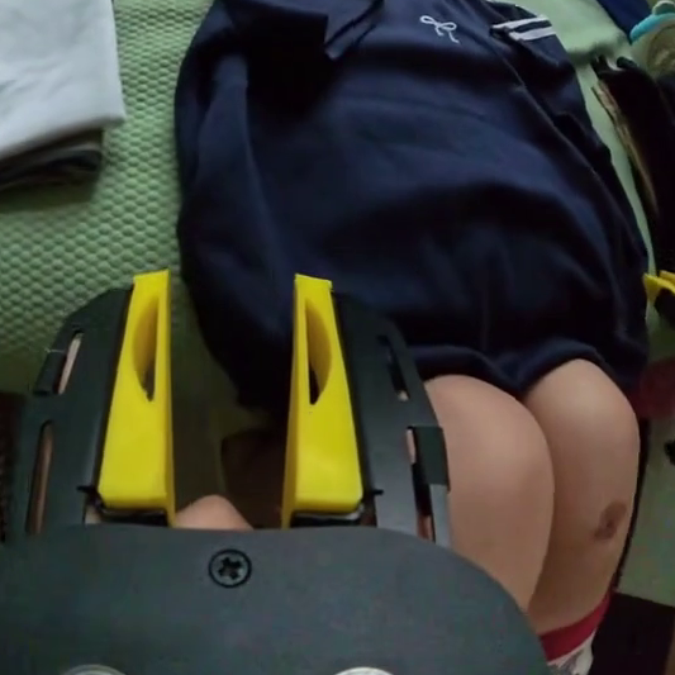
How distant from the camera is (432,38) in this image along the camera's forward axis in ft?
0.852

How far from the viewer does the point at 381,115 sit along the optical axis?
230 millimetres

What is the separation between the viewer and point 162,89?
0.565ft

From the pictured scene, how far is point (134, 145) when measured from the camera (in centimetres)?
16.7

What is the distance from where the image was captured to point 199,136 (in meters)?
0.166

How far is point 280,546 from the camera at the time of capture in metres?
0.054

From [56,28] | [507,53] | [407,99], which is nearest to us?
[56,28]

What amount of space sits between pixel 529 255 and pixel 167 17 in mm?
331

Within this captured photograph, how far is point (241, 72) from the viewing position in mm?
174

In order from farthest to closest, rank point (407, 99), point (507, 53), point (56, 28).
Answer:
point (507, 53)
point (407, 99)
point (56, 28)

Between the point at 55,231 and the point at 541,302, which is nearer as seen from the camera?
the point at 55,231

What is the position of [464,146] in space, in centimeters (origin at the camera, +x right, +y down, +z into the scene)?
(10.9, -14.5, 25.5)

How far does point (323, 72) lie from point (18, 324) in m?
0.266

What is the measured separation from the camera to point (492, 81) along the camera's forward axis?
11.26 inches

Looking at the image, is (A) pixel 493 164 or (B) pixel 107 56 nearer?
(B) pixel 107 56

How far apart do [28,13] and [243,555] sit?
1.069ft

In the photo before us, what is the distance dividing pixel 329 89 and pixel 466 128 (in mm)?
124

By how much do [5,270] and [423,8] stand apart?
1.447 ft

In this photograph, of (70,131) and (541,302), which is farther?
(541,302)

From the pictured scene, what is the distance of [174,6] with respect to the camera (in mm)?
169

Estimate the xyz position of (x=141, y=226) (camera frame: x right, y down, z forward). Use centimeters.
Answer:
(-10.8, -6.2, 17.1)

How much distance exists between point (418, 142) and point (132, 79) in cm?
20.6

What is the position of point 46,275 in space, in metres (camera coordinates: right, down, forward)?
(-0.159, -0.032, 0.149)
